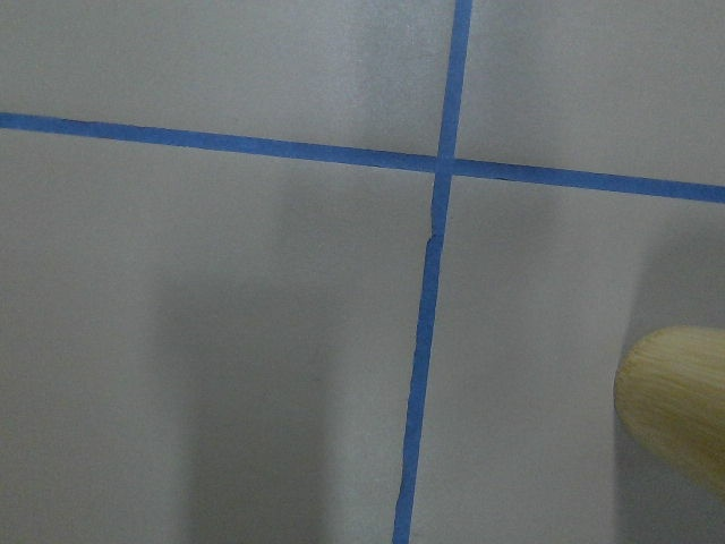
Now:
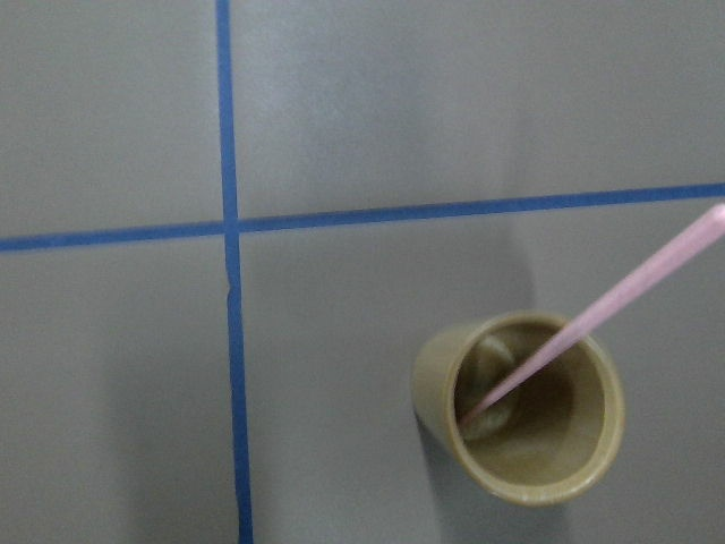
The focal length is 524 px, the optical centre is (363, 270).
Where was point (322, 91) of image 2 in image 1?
[577, 22]
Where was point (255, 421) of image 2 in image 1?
[435, 385]
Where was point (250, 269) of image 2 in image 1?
[458, 218]
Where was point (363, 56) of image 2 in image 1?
out of view
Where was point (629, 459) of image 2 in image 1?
out of view
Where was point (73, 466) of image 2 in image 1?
[237, 393]
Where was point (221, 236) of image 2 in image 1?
[431, 174]
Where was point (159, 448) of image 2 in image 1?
[329, 392]
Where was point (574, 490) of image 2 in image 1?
out of view
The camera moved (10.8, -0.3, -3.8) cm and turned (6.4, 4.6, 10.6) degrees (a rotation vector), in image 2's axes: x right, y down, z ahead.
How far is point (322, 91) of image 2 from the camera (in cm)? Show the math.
Match in image 1: (577, 22)
Lens distortion: small
With the camera's turn undone = (577, 22) rotated by (-6.4, -4.6, -10.6) degrees = (481, 67)
Disparity in x = 481 - 322 = 159 px
Pixels from centre = 481 - 363 = 118 px
Depth = (focal length * move right - pixels from centre * move ahead) / disparity = (524 * 10.8 - 118 * (-3.8)) / 159 = (5659.2 - (-448.4)) / 159 = 6107.6 / 159 = 38.4 cm
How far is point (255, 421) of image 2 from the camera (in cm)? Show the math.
Match in image 1: (435, 385)
Lens distortion: small
With the camera's turn undone = (435, 385) rotated by (-6.4, -4.6, -10.6) degrees = (420, 435)
Disparity in x = 420 - 255 = 165 px
Pixels from centre = 420 - 363 = 57 px
Depth = (focal length * move right - pixels from centre * move ahead) / disparity = (524 * 10.8 - 57 * (-3.8)) / 165 = (5659.2 - (-216.6)) / 165 = 5875.8 / 165 = 35.6 cm
